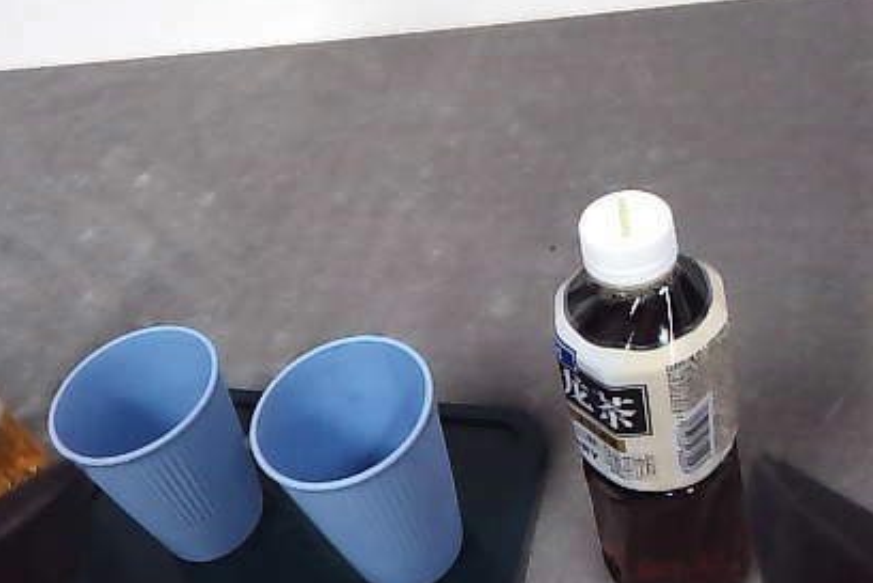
**Question:** Gripper fingertips to the bottle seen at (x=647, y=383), straight line: more than 30 cm? (Y/N)
**Answer:** N

**Question:** Are the gripper's fingertips right or left of the white cap seen at (x=628, y=248) from this viewpoint?
**Answer:** left

**Question:** In the image, should the bottle move up or down to reach the white cap seen at (x=628, y=248)?
**Answer:** up

